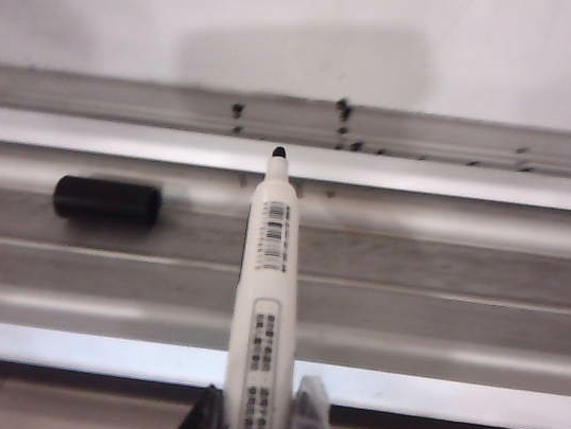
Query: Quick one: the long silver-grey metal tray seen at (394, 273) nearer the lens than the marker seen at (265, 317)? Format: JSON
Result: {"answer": false}
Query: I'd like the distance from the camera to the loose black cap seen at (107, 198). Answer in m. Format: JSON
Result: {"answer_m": 0.165}
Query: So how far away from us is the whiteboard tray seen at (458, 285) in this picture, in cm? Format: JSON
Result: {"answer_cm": 15.8}
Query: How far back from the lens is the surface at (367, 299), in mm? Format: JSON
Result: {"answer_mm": 151}
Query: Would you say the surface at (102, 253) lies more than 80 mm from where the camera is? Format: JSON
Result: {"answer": true}
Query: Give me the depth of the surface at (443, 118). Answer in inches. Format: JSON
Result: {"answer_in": 6.4}
